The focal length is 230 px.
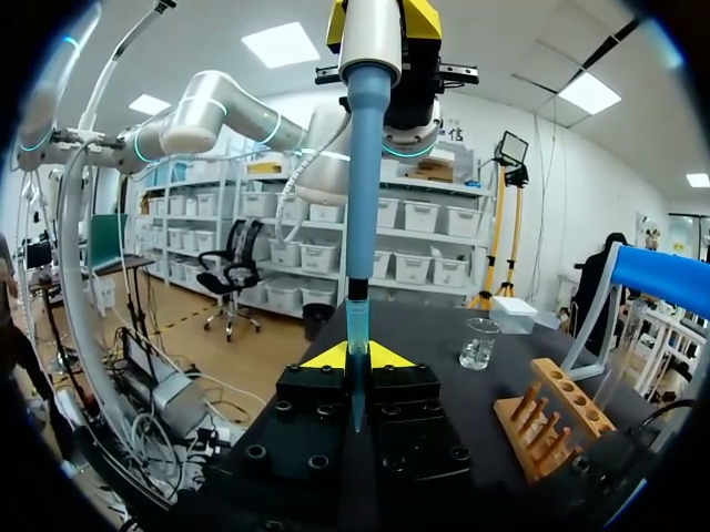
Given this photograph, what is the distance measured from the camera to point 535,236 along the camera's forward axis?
2.04 meters

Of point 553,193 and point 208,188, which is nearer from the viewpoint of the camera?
point 553,193

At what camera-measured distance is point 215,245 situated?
7.127 feet

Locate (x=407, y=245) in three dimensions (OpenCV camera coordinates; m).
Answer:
(0.454, -0.127, 2.185)

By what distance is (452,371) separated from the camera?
1.161 feet

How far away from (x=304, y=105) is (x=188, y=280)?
2576 mm

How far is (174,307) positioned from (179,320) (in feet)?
1.22

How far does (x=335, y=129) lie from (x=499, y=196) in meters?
1.69

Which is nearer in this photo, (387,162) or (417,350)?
(417,350)

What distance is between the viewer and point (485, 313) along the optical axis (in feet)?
2.13

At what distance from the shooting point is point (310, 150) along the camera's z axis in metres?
0.33

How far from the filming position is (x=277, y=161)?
1988 millimetres

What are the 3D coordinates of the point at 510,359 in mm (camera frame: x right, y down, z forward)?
(311, 208, 376)

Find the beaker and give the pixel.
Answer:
[479, 344]

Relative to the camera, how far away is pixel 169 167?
7.292ft

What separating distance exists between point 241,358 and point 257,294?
82.5 centimetres

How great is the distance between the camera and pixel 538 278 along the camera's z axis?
6.863 feet

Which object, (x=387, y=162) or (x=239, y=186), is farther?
(x=239, y=186)
